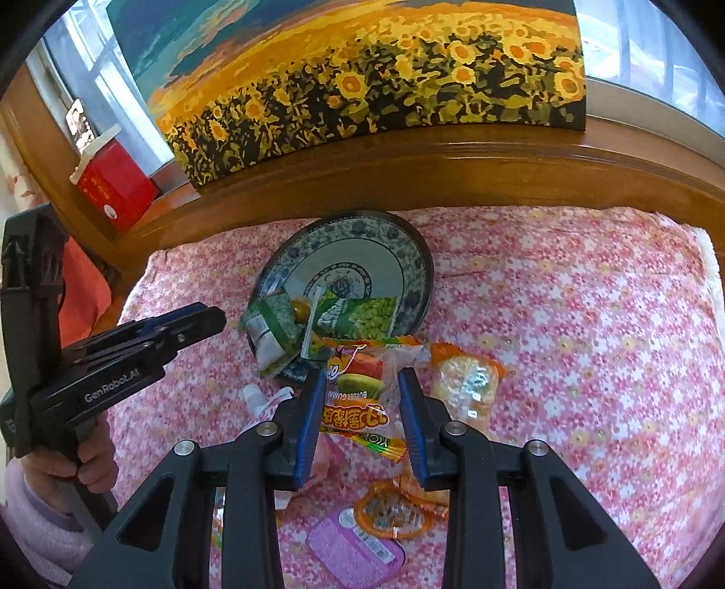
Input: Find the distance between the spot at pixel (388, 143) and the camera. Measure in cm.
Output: 22 cm
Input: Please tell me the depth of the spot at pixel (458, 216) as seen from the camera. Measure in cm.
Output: 22 cm
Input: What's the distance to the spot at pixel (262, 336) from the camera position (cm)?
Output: 20 cm
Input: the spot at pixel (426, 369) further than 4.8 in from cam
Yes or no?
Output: Yes
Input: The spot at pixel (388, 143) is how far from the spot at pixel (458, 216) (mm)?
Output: 91 mm
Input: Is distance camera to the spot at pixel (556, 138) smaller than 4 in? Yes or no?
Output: No
